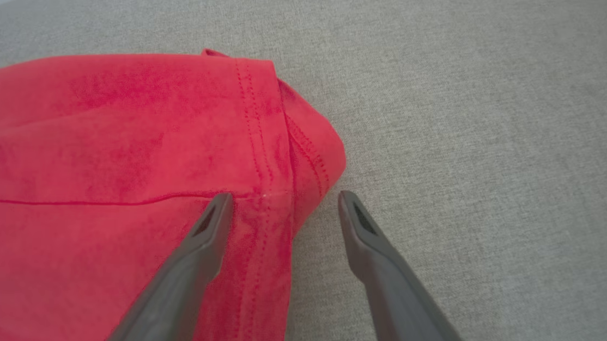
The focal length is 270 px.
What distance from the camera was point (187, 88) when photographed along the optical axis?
0.425 ft

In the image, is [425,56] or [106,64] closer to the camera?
[106,64]

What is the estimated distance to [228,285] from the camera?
100 millimetres

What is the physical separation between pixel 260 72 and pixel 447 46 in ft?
0.40

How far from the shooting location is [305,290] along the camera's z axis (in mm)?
126

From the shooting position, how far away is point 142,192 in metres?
0.11

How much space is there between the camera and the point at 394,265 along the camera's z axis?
75mm

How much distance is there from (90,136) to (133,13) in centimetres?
14.1

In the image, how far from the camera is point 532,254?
0.423 feet

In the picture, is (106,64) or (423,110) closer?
(106,64)

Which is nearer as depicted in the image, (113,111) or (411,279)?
(411,279)

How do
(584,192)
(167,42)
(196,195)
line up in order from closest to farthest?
1. (196,195)
2. (584,192)
3. (167,42)

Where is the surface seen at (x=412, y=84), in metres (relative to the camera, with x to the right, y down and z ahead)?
(0.064, -0.051, 0.165)

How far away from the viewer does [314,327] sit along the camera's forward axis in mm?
121

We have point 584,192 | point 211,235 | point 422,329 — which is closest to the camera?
point 422,329

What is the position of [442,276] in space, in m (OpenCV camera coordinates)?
(0.067, 0.051, 0.127)

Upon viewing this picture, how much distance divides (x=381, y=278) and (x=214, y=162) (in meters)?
0.08

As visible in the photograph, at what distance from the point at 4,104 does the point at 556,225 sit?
276mm

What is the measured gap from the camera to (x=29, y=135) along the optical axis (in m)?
0.11

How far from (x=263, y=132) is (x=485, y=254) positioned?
0.12m

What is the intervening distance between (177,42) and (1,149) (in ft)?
0.40

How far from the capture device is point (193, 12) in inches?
7.91

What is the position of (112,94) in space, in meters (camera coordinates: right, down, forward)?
(-0.091, -0.036, 0.126)
